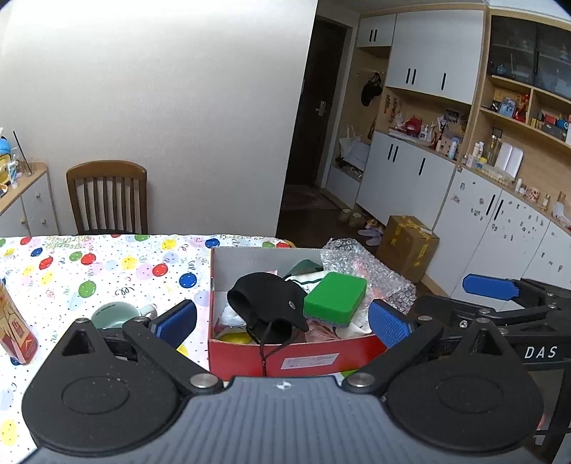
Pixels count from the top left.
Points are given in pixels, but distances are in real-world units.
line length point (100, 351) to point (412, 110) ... 113.3 inches.
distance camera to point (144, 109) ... 39.0 inches.
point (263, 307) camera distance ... 14.2 inches.
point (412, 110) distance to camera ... 88.2 inches.
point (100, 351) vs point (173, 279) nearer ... Point (100, 351).
